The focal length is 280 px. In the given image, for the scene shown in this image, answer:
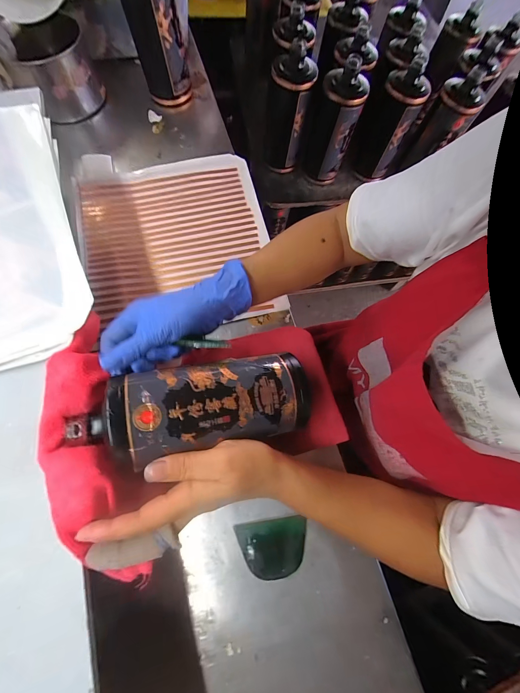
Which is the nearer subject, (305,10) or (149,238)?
(149,238)

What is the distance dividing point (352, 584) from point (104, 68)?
3.129 ft

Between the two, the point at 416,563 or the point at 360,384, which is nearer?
the point at 416,563

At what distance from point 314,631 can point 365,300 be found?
990 mm

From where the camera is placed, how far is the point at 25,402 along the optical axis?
0.315 meters

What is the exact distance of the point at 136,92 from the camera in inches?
21.13

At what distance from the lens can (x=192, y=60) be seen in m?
0.519

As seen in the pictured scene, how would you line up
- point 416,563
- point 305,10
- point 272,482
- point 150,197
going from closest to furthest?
point 272,482, point 416,563, point 150,197, point 305,10

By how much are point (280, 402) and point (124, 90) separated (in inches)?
26.86

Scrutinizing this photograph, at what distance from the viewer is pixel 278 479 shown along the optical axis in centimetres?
22.6

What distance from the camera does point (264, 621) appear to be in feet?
0.981

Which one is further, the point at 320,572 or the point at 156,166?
the point at 156,166

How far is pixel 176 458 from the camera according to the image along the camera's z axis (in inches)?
8.29

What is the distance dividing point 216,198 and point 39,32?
1.391 ft

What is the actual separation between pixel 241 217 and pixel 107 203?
0.219 metres

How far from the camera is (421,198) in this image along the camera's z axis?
25.8 cm

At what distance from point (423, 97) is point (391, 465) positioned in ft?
1.994

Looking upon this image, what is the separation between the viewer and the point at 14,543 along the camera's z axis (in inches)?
12.59

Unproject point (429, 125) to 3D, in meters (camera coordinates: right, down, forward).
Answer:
(0.320, -0.418, 0.527)

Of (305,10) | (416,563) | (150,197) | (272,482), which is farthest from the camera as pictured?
(305,10)

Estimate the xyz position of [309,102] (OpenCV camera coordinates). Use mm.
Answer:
(85, -420, 479)

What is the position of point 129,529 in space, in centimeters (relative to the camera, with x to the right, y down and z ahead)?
(-9.0, 12.7, 19.3)

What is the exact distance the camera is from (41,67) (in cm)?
43.7
